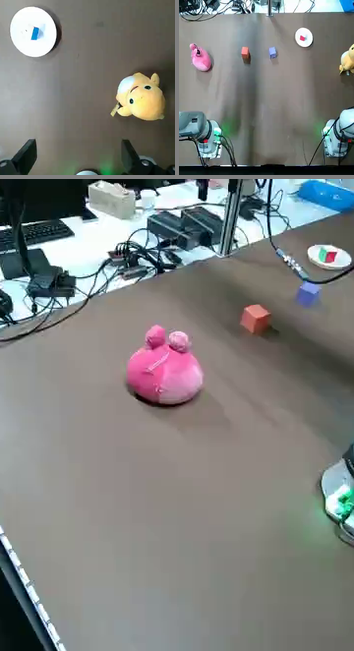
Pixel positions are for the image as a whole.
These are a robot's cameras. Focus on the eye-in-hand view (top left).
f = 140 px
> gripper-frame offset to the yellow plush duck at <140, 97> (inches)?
right 6.1 inches, up 0.2 inches, forward 9.9 inches
